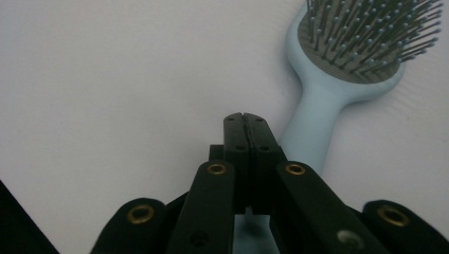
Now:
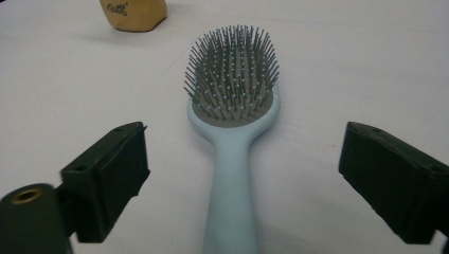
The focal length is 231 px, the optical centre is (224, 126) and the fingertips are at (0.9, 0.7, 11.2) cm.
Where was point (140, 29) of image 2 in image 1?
out of view
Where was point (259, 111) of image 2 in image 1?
[377, 76]
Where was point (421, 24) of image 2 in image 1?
out of view
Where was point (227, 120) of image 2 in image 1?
[334, 65]
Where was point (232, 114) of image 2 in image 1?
[346, 63]
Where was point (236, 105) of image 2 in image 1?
[361, 54]
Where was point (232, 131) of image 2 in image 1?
[332, 81]
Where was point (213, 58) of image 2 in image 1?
out of view
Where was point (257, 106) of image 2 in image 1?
[378, 69]
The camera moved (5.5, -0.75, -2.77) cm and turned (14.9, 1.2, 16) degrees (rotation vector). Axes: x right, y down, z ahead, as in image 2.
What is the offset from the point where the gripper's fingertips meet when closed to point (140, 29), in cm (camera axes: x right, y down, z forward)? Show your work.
Same point in image 1: out of view, so can't triangulate
Estimated depth ≈ 30.7 cm
Right of the camera ≈ -11.2 cm
Down from the camera ≈ -13.1 cm
Offset = (right, down, depth) − fingertips = (-11.2, -13.1, 30.7) − (0.9, 0.7, 11.2) = (-12.1, -13.8, 19.5) cm
Between the fingers? no
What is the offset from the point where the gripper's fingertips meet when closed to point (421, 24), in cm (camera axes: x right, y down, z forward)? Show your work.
Same point in image 1: out of view, so can't triangulate
Estimated depth ≈ 23.7 cm
Right of the camera ≈ 20.5 cm
Down from the camera ≈ -10.6 cm
Offset = (right, down, depth) − fingertips = (20.5, -10.6, 23.7) − (0.9, 0.7, 11.2) = (19.6, -11.3, 12.5) cm
Between the fingers? no
